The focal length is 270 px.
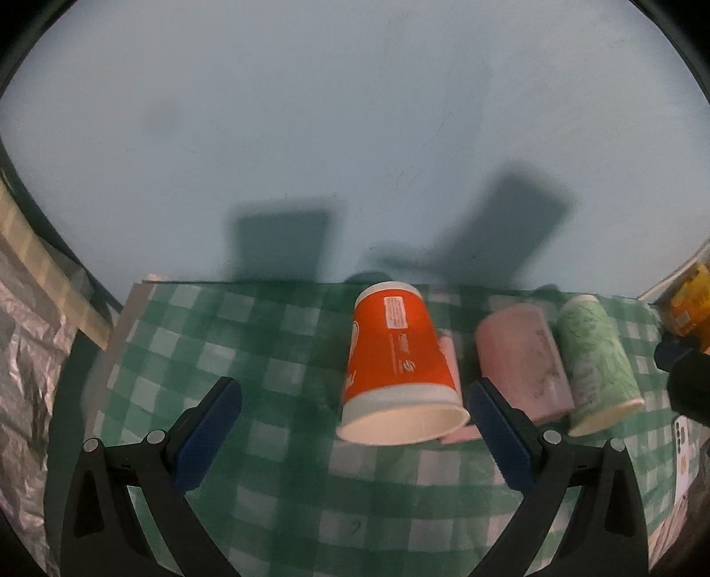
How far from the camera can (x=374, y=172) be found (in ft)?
0.60

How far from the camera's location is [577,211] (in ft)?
0.60

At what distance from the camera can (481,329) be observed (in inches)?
8.36

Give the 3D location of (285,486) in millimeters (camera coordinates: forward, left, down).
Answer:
(171, 53, 145)

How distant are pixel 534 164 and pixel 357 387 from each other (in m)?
0.21

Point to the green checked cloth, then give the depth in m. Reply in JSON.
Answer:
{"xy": [284, 502], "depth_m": 0.163}

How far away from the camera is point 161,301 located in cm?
26.3

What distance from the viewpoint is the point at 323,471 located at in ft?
0.59

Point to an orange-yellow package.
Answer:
(690, 306)

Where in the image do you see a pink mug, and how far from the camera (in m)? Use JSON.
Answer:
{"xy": [524, 360], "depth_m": 0.167}

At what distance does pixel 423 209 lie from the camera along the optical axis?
208mm

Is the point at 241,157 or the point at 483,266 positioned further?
the point at 483,266

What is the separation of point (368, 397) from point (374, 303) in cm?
7.6

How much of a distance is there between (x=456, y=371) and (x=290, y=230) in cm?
18.8

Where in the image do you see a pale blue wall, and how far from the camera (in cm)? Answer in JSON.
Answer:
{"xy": [355, 133], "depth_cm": 15.8}

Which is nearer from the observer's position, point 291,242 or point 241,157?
point 241,157

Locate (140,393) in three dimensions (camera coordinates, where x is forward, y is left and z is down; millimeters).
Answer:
(201, 214, 95)

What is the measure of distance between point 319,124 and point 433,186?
95 millimetres

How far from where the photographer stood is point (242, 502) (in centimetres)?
15.8

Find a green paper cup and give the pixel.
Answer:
(595, 360)

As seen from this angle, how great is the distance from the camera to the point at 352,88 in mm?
131

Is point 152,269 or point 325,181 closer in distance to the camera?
point 325,181

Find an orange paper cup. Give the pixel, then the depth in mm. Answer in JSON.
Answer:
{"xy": [397, 362], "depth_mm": 158}
